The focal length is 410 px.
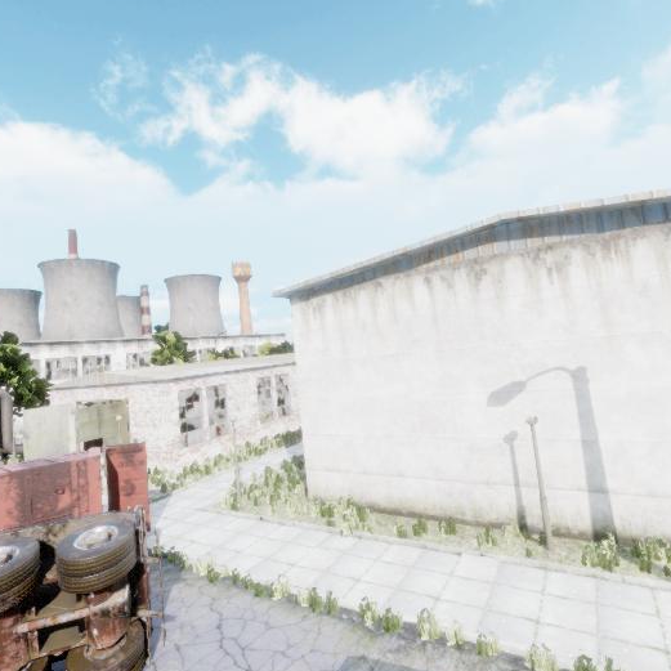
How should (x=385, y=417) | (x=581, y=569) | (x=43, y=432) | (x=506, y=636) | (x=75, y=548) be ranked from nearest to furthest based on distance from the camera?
(x=75, y=548) → (x=506, y=636) → (x=581, y=569) → (x=385, y=417) → (x=43, y=432)

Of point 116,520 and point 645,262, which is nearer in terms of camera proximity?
point 116,520

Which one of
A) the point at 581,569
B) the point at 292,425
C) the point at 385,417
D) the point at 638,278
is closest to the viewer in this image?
the point at 581,569

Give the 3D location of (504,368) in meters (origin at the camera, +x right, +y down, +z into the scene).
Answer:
(4.95, 0.95, 12.21)

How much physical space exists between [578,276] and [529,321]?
1.72 meters

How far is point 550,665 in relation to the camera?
7158 millimetres

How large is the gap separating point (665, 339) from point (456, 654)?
8545 mm

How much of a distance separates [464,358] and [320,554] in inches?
276

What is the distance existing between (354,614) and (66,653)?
585 centimetres

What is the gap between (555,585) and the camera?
957 centimetres

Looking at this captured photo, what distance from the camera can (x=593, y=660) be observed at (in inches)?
293

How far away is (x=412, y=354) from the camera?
13.7 metres

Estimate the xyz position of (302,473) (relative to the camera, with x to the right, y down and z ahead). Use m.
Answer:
(-1.59, 6.50, 20.09)

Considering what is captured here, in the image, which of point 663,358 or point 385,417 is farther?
point 385,417

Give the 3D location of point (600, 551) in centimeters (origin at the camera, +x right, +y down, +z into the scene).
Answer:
(663, 537, 1073)

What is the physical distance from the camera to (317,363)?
51.3 feet

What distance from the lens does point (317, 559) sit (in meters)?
11.7

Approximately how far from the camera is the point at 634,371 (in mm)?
10593

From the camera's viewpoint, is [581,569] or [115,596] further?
[581,569]

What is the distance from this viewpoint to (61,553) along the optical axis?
7.41m

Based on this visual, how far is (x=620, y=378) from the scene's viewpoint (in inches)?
423

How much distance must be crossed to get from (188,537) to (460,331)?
11137mm

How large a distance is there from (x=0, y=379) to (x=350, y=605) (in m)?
31.5
